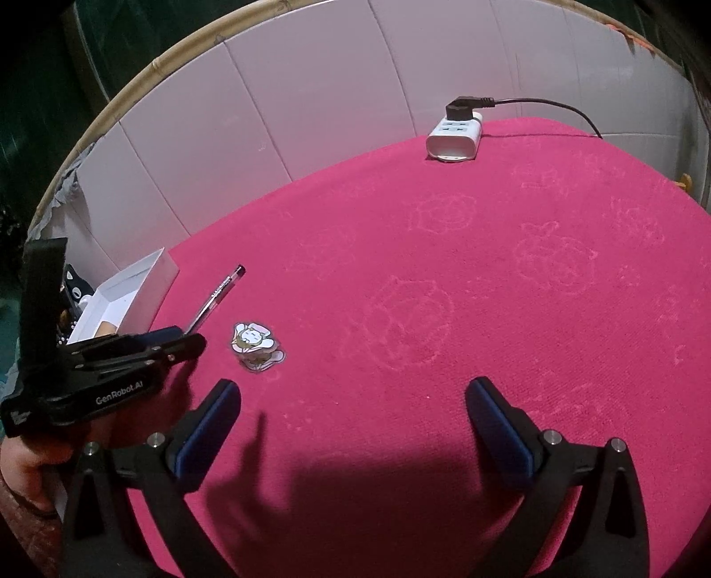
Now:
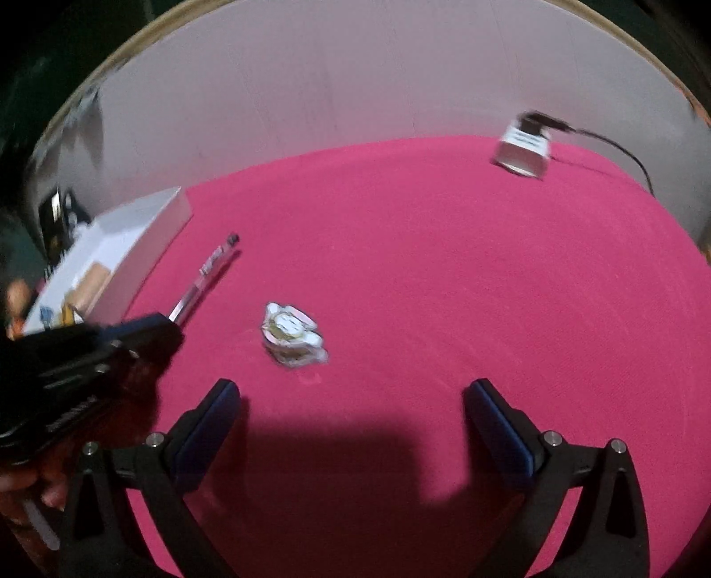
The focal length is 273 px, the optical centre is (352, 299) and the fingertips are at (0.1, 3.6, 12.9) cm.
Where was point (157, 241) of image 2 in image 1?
[152, 297]
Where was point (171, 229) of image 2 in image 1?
[163, 285]
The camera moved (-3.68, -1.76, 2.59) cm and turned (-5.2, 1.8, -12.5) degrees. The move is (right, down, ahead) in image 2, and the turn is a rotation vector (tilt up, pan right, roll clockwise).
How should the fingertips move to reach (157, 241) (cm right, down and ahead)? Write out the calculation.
Same point in image 1: (152, 297)
Lens distortion: too large to triangulate
Depth ≈ 22.3 cm
Right of the camera ≈ -19.9 cm
Down from the camera ≈ -5.9 cm
Offset = (right, down, depth) - fingertips = (-19.9, -5.9, 22.3) - (0.1, 3.6, 12.9) = (-20.0, -9.5, 9.4) cm
If I closed now, would that point be between the fingertips? no
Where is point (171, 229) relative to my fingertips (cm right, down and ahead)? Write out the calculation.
Same point in image 1: (163, 285)
Lens distortion: too large to triangulate
Depth ≈ 24.2 cm
Right of the camera ≈ -19.6 cm
Down from the camera ≈ -7.7 cm
Offset = (right, down, depth) - fingertips = (-19.6, -7.7, 24.2) - (0.1, 3.6, 12.9) = (-19.7, -11.3, 11.3) cm
If I closed now, would that point be between the fingertips? no
